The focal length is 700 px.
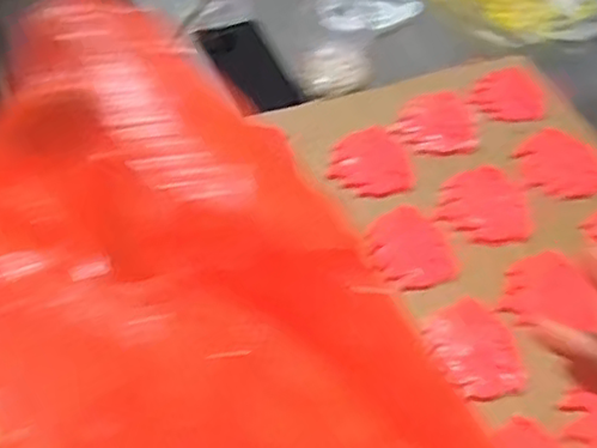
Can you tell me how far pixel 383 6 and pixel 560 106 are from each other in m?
0.25

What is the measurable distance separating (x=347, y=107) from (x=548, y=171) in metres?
0.21

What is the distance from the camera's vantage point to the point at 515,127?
72.8 cm

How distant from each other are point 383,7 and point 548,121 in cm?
25.3

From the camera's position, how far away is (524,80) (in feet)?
2.50

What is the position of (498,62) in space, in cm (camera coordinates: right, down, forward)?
(21.6, -17.4, 76.6)

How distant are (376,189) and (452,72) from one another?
19.0cm

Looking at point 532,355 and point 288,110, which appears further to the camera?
point 288,110

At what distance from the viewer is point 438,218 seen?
2.143 feet

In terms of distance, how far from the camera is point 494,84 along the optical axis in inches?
29.98

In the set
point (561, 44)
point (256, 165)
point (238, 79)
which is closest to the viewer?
point (256, 165)

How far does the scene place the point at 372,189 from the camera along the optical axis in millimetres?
672

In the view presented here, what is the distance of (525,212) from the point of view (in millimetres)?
659

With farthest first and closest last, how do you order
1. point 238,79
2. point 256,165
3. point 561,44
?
point 238,79 → point 561,44 → point 256,165

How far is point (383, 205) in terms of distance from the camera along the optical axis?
66.5 centimetres

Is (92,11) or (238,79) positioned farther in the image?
(238,79)

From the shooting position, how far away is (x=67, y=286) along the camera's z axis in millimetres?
194

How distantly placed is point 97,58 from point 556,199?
1.776ft

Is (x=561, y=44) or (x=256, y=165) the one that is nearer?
(x=256, y=165)

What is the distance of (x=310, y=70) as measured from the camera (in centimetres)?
77.7

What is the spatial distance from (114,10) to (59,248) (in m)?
0.09

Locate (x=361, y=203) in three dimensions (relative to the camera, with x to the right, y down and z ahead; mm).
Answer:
(60, -20, 668)

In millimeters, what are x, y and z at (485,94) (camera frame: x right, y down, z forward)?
(199, -139, 757)
